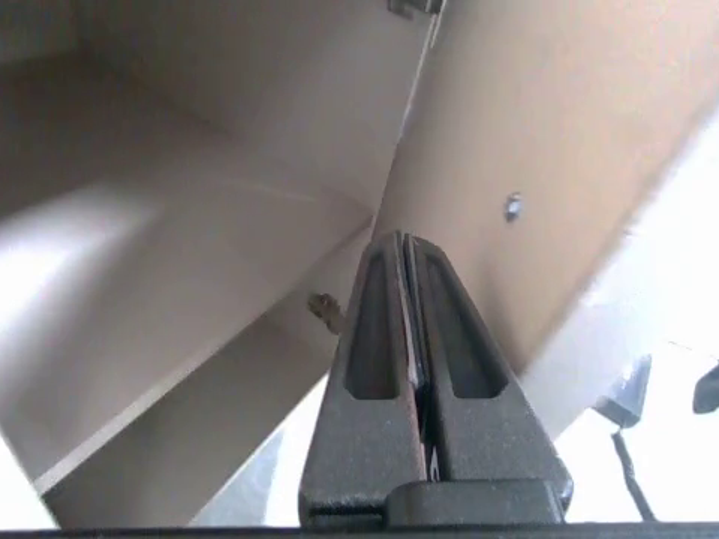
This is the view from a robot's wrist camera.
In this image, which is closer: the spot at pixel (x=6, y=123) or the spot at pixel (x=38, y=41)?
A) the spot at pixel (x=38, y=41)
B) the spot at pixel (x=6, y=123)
B
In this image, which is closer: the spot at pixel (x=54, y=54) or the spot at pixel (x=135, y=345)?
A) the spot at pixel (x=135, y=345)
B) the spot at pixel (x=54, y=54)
A
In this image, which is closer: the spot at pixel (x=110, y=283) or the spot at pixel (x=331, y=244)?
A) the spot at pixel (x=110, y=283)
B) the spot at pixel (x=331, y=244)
A
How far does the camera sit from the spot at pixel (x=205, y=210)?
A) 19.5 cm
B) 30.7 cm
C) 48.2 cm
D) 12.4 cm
C
